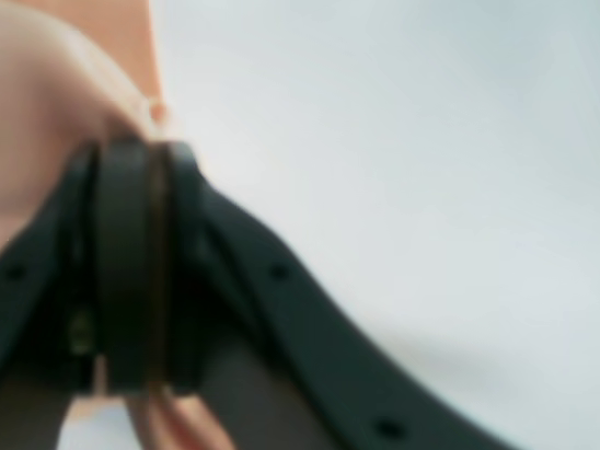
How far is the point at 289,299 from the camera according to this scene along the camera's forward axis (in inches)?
3.19

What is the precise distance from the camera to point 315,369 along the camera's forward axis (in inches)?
2.71

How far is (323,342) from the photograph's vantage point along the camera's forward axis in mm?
74

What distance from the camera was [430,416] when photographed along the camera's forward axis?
2.58 inches

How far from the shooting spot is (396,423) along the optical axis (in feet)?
0.208

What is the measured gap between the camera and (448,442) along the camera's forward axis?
0.062 m
